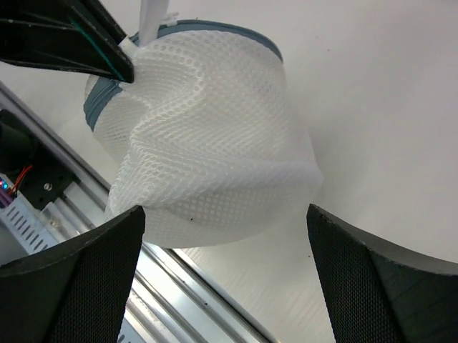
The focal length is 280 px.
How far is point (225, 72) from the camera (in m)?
0.154
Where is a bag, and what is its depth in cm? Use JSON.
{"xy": [207, 139], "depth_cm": 15.4}
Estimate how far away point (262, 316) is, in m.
0.308
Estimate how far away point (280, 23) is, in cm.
42.5
